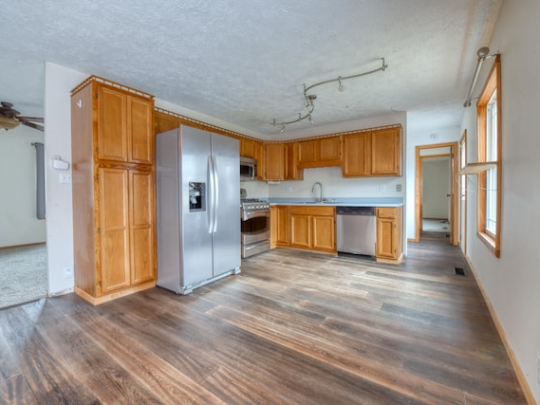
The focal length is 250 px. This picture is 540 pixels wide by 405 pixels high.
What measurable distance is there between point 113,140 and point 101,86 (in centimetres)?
53

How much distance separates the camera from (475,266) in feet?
10.3

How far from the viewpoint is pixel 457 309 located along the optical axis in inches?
91.7

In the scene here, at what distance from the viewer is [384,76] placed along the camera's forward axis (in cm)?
288

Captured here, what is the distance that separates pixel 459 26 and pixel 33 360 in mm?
3963

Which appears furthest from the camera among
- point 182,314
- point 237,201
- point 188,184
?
point 237,201

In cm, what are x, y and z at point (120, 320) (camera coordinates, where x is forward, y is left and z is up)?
(214, 131, -102)

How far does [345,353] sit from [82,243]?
2680mm

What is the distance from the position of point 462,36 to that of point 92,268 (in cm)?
401

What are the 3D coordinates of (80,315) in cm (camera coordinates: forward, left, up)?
(221, 172, -102)

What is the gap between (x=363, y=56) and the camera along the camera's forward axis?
2.45 meters

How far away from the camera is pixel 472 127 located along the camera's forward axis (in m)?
3.32

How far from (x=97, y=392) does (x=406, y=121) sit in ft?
16.0

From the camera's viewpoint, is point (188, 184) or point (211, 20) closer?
point (211, 20)

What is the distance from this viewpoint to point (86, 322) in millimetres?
2088

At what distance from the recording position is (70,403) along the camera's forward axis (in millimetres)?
1282

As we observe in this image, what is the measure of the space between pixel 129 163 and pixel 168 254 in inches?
42.8

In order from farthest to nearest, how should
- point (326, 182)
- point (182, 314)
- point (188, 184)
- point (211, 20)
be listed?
1. point (326, 182)
2. point (188, 184)
3. point (182, 314)
4. point (211, 20)

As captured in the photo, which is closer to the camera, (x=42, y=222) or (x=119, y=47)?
(x=119, y=47)

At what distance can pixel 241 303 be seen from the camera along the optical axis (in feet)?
8.11

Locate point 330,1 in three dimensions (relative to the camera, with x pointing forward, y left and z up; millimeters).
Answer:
(1744, -415, 1388)

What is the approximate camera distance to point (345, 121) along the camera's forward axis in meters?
4.65
